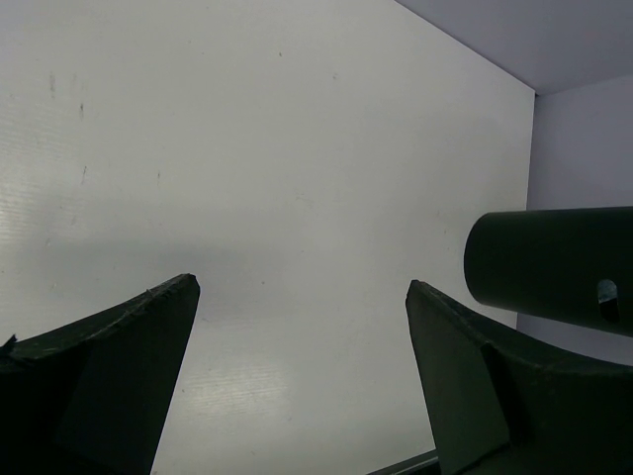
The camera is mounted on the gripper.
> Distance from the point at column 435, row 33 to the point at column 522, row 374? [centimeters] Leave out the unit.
66.6
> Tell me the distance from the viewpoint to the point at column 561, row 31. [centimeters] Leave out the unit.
59.8
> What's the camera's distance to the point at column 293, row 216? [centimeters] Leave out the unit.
47.3
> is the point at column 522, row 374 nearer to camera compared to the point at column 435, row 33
yes
